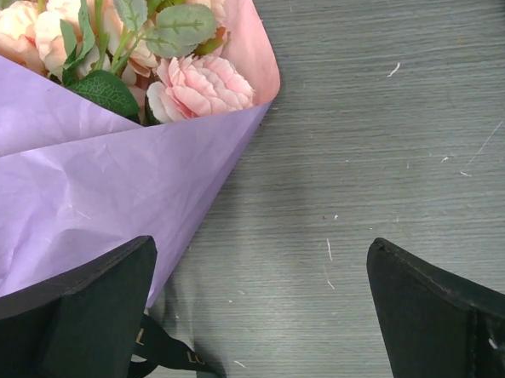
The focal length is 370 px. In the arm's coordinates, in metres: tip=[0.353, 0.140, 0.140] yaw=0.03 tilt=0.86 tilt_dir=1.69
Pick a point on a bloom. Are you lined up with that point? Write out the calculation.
Bloom: pixel (201, 88)
Spot straight below the gripper: (279, 223)
Offset right in the picture ≈ -0.040 m
Offset up in the picture ≈ 0.081 m
Picture right, in the arm's axes = (cos(yaw), sin(yaw)) = (cos(0.03), sin(0.03)) = (1.000, 0.030)
Picture up, in the arm's axes = (-sin(yaw), cos(yaw)) = (-0.030, 1.000)
Move = offset right × picture right + offset up × picture up = -0.040 × (1.000, 0.030) + 0.081 × (-0.030, 1.000) = (-0.042, 0.080) m
Target = tip + move = (0.353, 0.140) + (-0.042, 0.080) = (0.311, 0.220) m
Distance to move = √((-0.042)² + 0.080²) = 0.090 m
Lined up (within 0.02 m)? 0.090 ≥ 0.02, so no
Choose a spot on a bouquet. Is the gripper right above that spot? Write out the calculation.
Bouquet: pixel (48, 71)
Spot straight below the gripper: (279, 223)
Offset right in the picture ≈ -0.128 m
Offset up in the picture ≈ 0.093 m
Picture right, in the arm's axes = (cos(yaw), sin(yaw)) = (cos(0.03), sin(0.03)) = (1.000, 0.030)
Picture up, in the arm's axes = (-sin(yaw), cos(yaw)) = (-0.030, 1.000)
Move = offset right × picture right + offset up × picture up = -0.128 × (1.000, 0.030) + 0.093 × (-0.030, 1.000) = (-0.131, 0.089) m
Target = tip + move = (0.353, 0.140) + (-0.131, 0.089) = (0.222, 0.229) m
Distance to move = √((-0.131)² + 0.089²) = 0.158 m
Lined up (within 0.02 m)? 0.158 ≥ 0.02, so no
